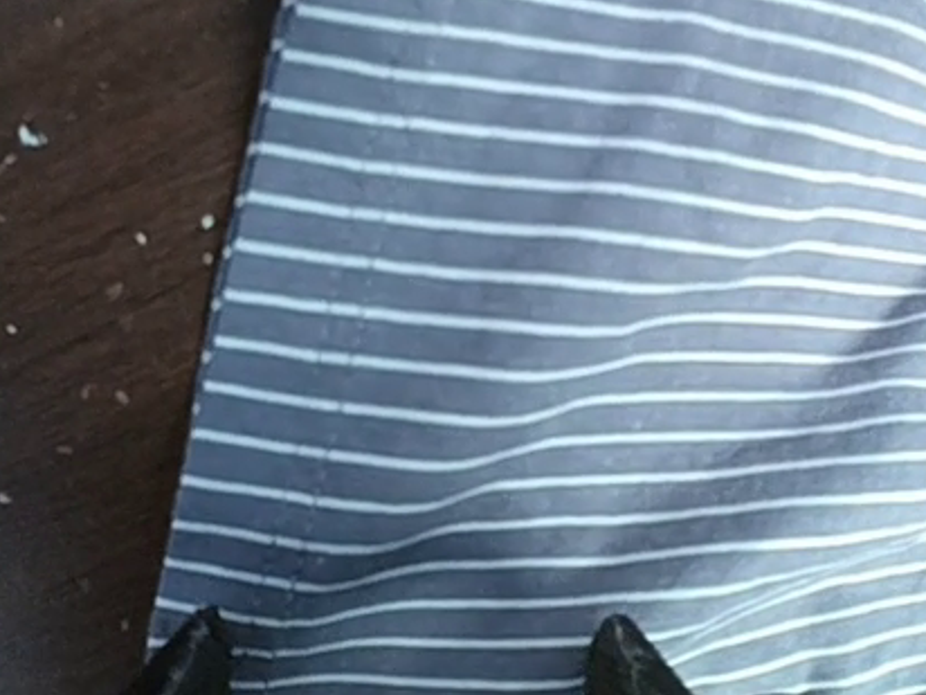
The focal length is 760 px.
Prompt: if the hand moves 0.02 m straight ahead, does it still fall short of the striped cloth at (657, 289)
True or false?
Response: true

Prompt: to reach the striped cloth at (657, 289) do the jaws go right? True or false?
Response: true

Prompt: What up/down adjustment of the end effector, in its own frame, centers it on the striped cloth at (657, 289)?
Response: up by 0.038 m

